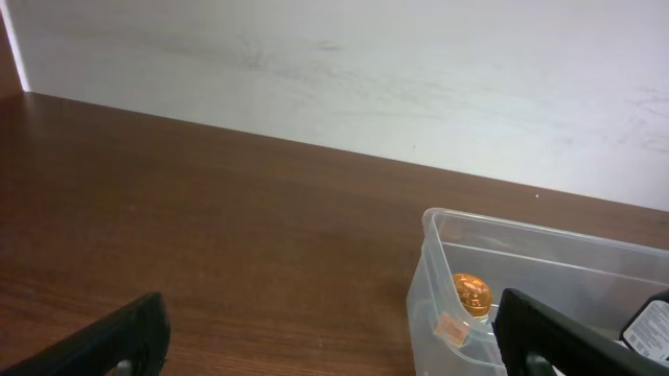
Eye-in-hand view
Q: depth of pixel x=576, y=262
No need to be exact.
A: Maybe 31 cm.
Q: What distance is there between pixel x=481, y=167 and pixel x=365, y=158? No need to be exact.
A: 23 cm or so.
Q: Which of pixel x=228, y=52 and pixel x=481, y=167 is the camera farther from?
A: Pixel x=481, y=167 sits farther back.
Q: How far away from the viewer does pixel x=303, y=346 sit? No need to be exact.
A: About 28 cm.
